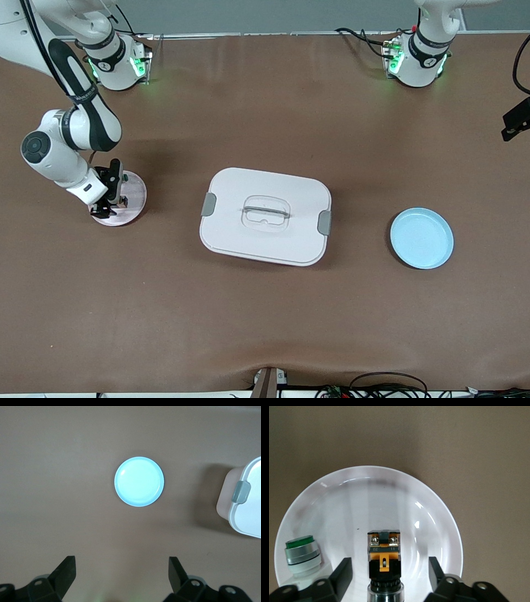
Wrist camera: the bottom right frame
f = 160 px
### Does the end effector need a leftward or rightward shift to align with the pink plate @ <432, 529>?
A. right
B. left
A. right

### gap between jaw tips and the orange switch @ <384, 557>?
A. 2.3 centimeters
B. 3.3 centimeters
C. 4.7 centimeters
B. 3.3 centimeters

